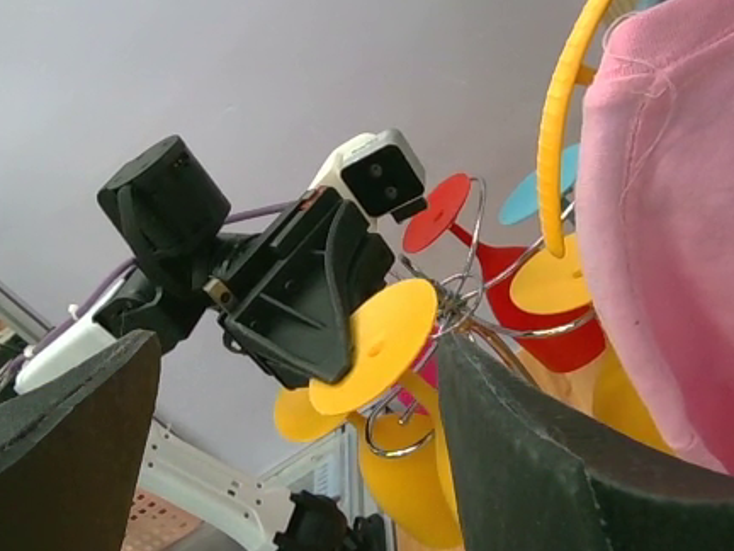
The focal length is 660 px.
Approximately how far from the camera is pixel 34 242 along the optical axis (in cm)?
86.8

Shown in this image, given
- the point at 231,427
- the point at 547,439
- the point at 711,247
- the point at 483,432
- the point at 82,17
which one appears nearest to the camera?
the point at 547,439

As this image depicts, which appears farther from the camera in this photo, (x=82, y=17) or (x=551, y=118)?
(x=82, y=17)

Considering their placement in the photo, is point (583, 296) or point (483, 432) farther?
point (583, 296)

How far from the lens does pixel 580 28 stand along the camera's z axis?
227mm

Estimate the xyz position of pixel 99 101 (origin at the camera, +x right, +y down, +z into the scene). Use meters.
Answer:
(-0.328, -0.214, 0.785)

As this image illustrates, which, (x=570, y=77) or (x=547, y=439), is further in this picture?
(x=570, y=77)

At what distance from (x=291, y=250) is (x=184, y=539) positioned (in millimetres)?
901

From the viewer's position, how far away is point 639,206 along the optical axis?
0.721ft

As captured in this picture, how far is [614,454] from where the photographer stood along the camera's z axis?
0.271 ft

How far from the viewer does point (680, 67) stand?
20.0 cm

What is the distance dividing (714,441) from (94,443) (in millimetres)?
230

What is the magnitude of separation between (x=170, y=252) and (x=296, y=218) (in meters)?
0.102

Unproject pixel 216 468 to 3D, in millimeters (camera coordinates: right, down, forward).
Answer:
(-157, 200, 683)

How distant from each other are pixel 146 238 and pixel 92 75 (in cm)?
45.2

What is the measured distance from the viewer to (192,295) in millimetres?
451

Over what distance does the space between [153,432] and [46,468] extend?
0.618m

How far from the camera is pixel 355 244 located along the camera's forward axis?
37.3 centimetres

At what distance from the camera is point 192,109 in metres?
0.794

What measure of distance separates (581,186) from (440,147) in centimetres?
62.3

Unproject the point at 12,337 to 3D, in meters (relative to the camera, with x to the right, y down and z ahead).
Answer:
(-0.588, 0.103, 1.059)

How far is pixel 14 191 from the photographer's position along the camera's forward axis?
83.3 centimetres

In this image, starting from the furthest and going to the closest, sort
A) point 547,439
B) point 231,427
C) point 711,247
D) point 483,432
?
point 231,427, point 711,247, point 483,432, point 547,439
